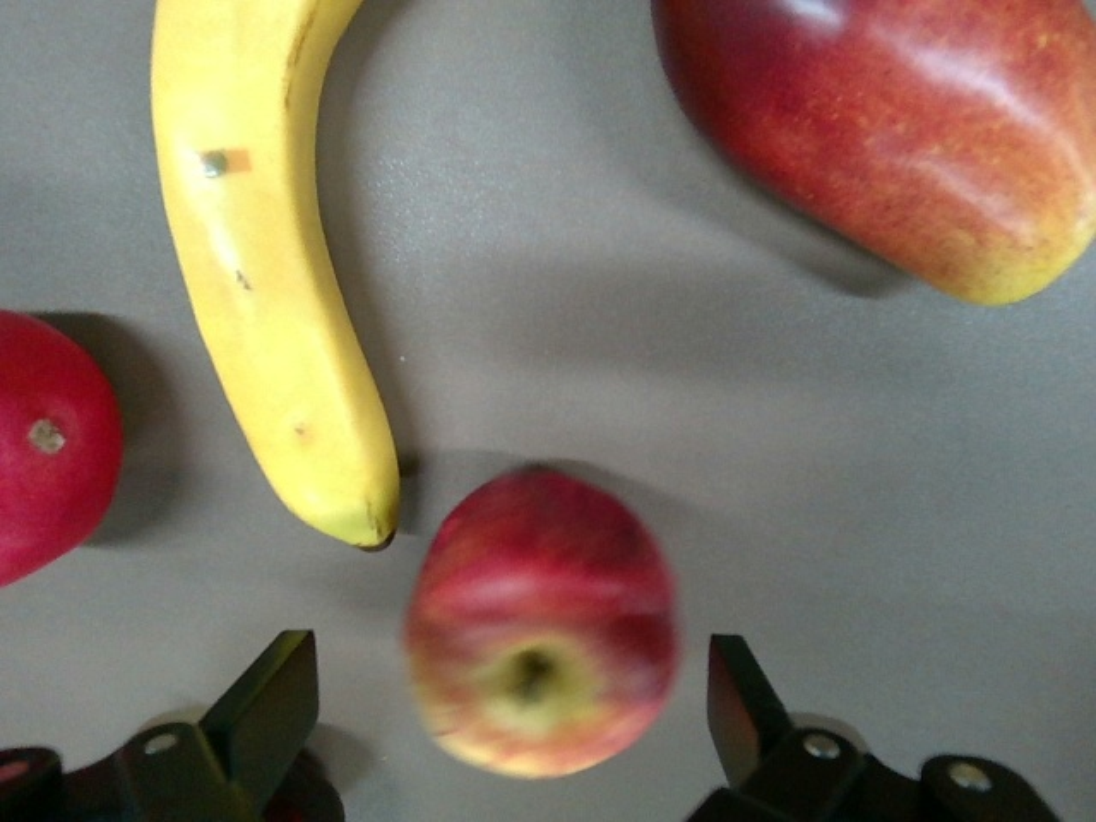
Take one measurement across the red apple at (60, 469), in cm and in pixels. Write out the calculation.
True size ~ 5.8 cm
Edge pixels: (60, 333), (60, 555)
Size in the image = 555 - 333 = 222 px
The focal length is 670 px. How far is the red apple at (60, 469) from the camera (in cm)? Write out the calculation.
Distance = focal length * true size / size in the image = 670 * 5.8 / 222 = 17.5 cm
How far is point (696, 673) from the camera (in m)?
0.221
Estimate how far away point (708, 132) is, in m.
0.156
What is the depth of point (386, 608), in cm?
21.7
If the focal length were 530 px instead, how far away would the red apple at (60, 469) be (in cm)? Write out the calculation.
Distance = focal length * true size / size in the image = 530 * 5.8 / 222 = 13.8 cm
